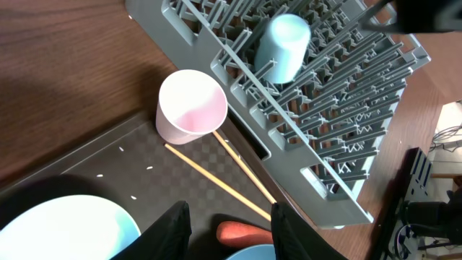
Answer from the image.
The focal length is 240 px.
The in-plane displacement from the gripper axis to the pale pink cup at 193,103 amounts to 5.1 cm to the left and 3.1 cm down.
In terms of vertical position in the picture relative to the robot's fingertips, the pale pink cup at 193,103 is further up.
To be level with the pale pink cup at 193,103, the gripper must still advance 21.8 cm.
